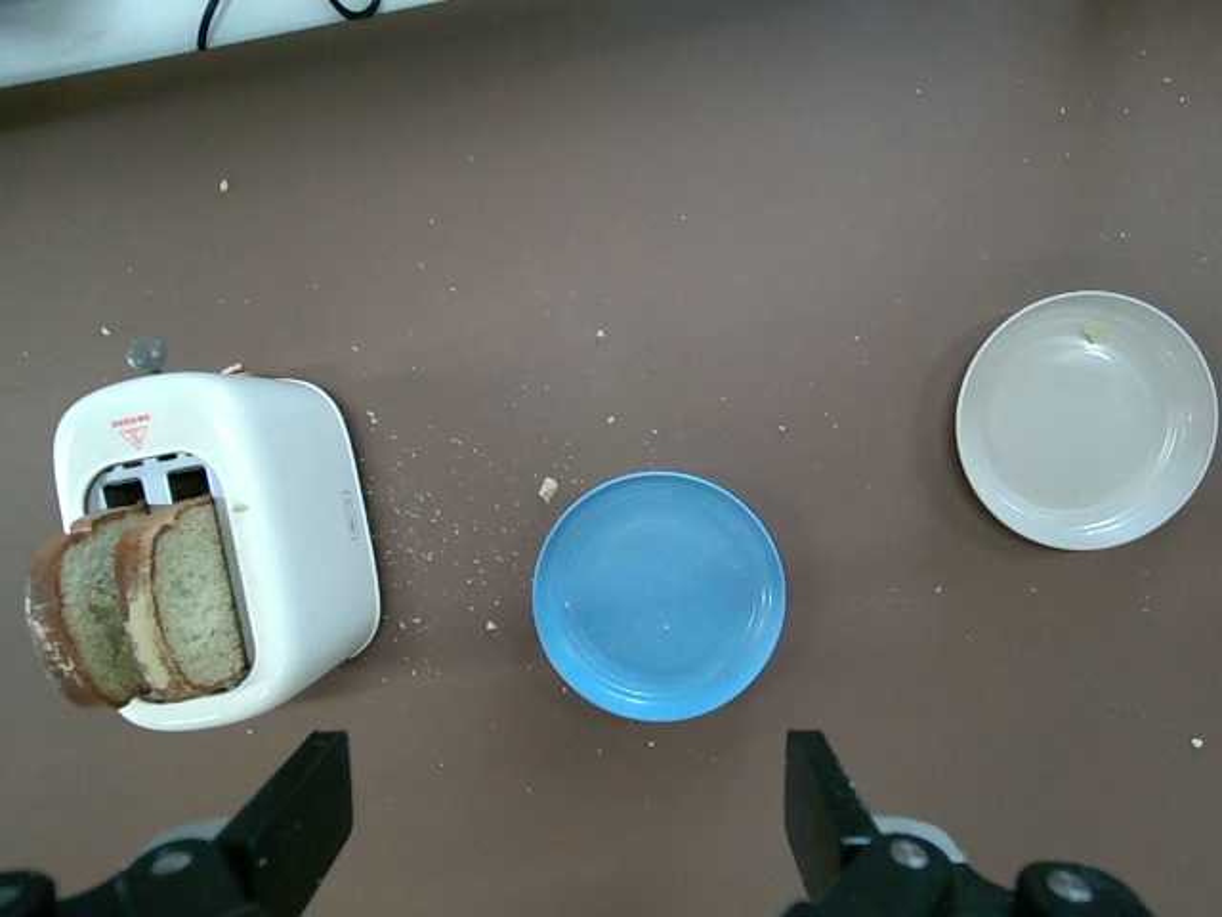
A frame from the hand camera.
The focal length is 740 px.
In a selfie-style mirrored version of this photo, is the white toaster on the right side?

yes

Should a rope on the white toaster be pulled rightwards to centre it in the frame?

yes

